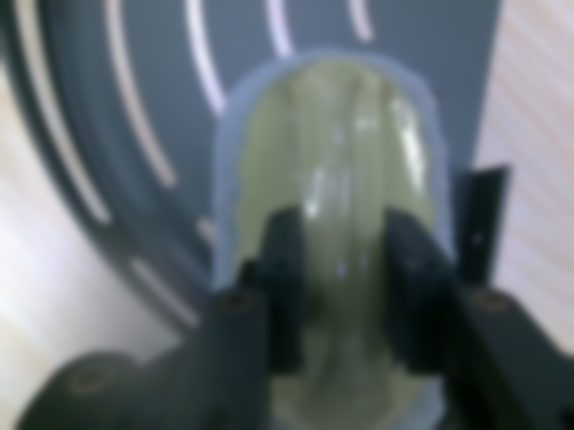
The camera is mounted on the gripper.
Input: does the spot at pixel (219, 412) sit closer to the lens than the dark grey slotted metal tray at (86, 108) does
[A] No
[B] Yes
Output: B
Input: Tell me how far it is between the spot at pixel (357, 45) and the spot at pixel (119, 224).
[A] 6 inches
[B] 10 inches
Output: A
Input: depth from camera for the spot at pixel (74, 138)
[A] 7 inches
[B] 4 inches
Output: A
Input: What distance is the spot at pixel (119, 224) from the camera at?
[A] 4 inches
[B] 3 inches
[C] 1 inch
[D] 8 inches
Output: D
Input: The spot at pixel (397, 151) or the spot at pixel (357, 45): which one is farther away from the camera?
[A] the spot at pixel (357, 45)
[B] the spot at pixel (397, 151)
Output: A
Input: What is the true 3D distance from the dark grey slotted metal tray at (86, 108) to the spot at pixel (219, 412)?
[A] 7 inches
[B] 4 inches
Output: A
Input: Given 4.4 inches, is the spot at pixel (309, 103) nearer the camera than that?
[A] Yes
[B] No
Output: A
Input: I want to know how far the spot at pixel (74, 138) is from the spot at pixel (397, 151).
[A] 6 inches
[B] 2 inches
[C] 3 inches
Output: A
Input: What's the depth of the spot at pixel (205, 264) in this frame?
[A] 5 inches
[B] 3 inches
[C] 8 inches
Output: C
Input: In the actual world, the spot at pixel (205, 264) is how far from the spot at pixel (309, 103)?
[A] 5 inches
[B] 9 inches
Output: A
